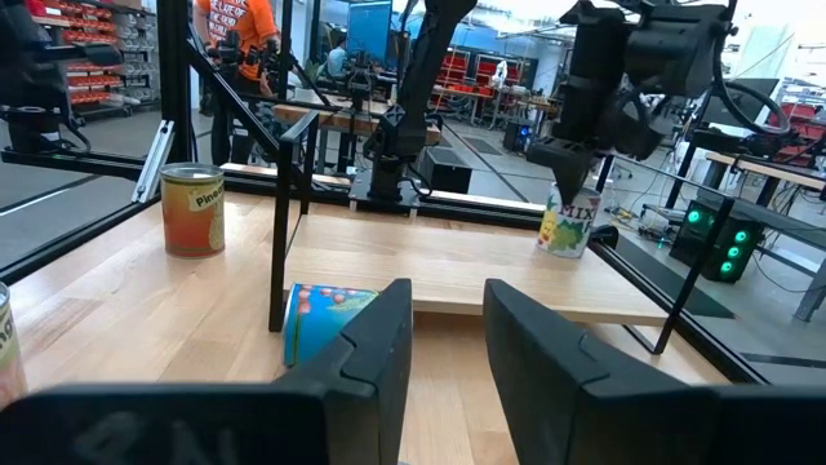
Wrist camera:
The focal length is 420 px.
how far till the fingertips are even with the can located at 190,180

Approximately 0.352 metres

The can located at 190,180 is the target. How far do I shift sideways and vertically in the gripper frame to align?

0.256 metres to the left, then 0.049 metres down

